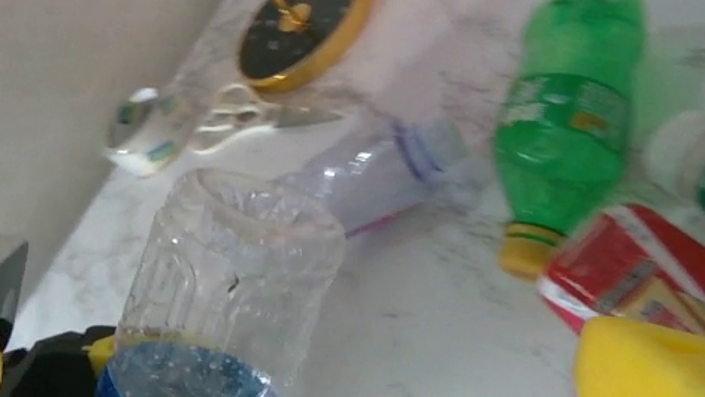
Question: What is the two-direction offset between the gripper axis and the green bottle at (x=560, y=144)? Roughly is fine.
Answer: right by 5 inches, down by 2 inches

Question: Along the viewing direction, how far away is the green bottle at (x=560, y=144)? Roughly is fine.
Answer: about 11 inches

